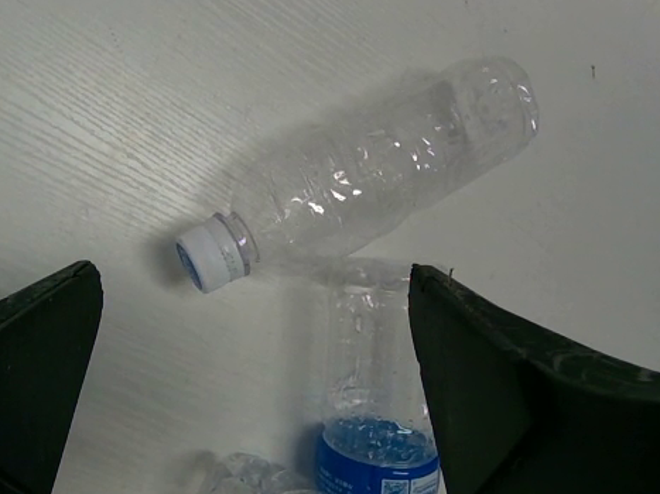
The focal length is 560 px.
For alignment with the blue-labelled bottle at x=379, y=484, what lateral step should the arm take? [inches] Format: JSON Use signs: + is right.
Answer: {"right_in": 2.2}
